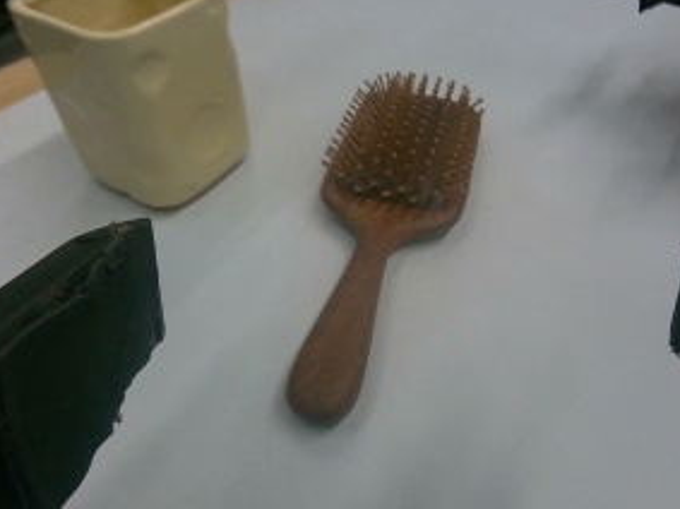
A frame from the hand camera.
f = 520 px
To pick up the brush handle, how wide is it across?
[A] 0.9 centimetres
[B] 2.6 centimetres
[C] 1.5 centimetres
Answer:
B
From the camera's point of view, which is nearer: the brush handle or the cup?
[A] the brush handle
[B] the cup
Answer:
A
